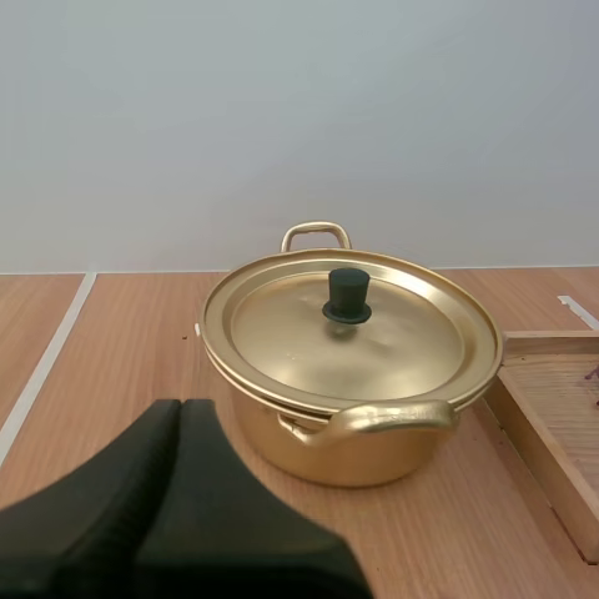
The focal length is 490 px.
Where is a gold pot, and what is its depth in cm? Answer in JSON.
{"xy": [356, 355], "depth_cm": 25.3}
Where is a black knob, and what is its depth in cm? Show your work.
Pixel: (347, 306)
Endpoints: (346, 268), (346, 323)
Apparent size = 323 − 268 = 55 px
True size ≈ 3.1 cm
Distance = focal length × true size ÷ apparent size = 490 × 3.1 ÷ 55 = 27.6 cm
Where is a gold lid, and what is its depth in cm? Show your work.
Pixel: (428, 343)
Endpoints: (228, 275), (476, 397)
Apparent size = √((476 − 228)² + (397 − 275)²) = 276 px
True size ≈ 16.3 cm
Distance = focal length × true size ÷ apparent size = 490 × 16.3 ÷ 276 = 28.9 cm
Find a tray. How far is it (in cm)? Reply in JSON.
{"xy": [569, 439], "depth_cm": 28.4}
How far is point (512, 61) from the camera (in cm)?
39.9
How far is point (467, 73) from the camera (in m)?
0.403
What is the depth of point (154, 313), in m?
0.430
